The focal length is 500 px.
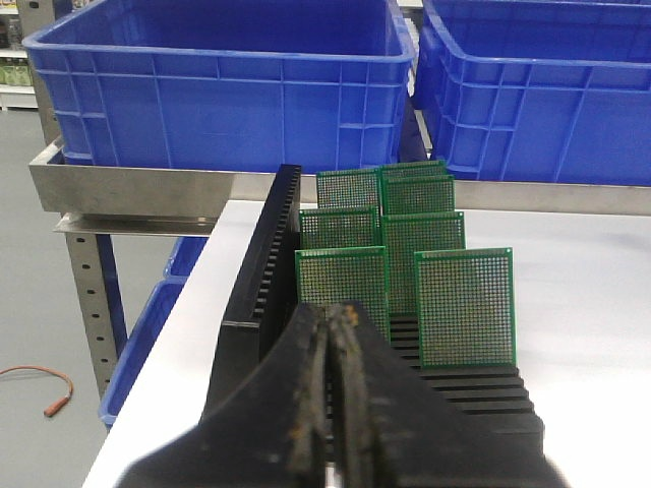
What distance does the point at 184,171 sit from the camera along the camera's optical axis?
1.984 feet

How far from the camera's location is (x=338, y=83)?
1.781ft

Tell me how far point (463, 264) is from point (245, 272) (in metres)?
0.136

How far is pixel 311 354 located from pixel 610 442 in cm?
30.2

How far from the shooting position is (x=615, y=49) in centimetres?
81.2

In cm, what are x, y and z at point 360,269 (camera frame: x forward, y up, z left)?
(32.8, -3.2, -2.2)

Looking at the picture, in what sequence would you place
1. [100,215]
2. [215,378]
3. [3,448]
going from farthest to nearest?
[3,448] > [100,215] > [215,378]

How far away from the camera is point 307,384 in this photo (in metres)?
0.080

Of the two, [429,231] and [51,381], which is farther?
[51,381]

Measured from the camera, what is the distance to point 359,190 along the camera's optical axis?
469 mm

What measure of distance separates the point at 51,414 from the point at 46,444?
0.089 metres

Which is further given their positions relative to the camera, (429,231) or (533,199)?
(533,199)

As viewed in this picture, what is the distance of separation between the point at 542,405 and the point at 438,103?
1.294 feet

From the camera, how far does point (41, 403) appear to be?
1287 millimetres

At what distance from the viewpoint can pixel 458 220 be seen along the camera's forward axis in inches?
14.46

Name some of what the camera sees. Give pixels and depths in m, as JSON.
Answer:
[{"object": "boards", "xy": [462, 306], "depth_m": 0.319}, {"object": "rack", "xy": [242, 351], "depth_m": 0.258}]

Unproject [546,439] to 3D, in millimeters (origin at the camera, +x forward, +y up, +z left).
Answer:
(312, -135, -137)

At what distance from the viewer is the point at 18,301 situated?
167.0cm
